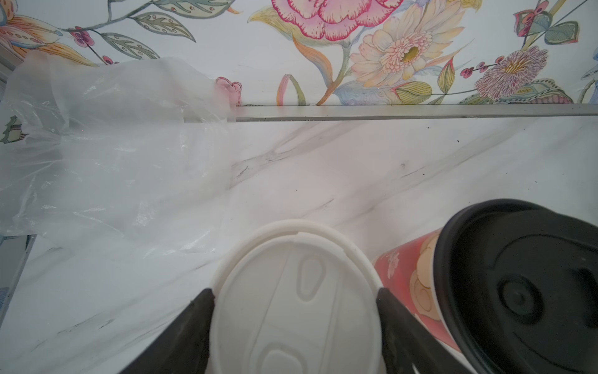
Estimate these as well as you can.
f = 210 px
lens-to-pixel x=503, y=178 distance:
296 millimetres
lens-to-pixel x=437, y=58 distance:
299 millimetres
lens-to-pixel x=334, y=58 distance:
296 millimetres
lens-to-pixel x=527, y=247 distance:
91 millimetres
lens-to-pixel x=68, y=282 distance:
253 millimetres
